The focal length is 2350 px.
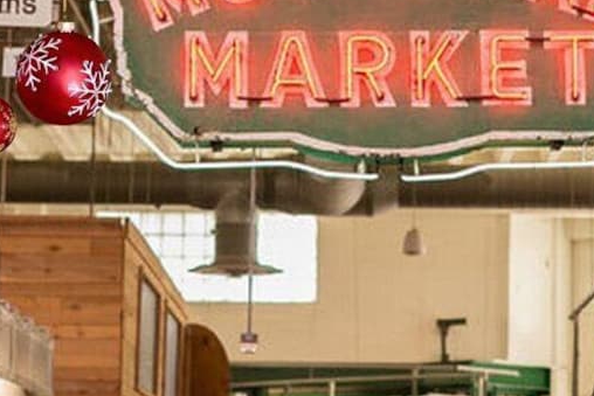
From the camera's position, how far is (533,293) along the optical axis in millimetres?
29587

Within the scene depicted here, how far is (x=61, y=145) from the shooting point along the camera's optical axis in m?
26.6

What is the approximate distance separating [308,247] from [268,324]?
110 cm

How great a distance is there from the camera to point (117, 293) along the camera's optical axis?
43.8ft

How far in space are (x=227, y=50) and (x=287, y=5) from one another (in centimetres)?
28

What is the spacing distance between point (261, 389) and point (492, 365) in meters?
3.04

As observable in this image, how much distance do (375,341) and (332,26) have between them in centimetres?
2186

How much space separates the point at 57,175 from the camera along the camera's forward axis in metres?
21.8

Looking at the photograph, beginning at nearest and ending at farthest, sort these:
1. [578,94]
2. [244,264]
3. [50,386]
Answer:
[578,94], [50,386], [244,264]

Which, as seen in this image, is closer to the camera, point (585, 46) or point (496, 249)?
point (585, 46)

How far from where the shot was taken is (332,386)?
2480 centimetres

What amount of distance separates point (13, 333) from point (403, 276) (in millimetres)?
20109

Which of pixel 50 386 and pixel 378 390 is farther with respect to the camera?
pixel 378 390

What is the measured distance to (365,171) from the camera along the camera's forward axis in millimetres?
7902

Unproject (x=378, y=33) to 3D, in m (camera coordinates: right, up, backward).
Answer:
(0.27, 0.56, -7.93)

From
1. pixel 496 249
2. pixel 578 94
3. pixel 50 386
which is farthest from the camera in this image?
pixel 496 249

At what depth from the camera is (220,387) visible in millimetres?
18553

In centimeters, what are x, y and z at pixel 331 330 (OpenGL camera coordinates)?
(44, -167, -2970)

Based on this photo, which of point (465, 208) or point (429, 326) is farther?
point (429, 326)

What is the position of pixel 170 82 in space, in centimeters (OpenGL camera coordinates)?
(-42, 39, -789)

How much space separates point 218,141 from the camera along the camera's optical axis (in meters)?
7.78

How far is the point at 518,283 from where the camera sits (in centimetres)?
2939

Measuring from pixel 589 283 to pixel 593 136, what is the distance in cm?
2272
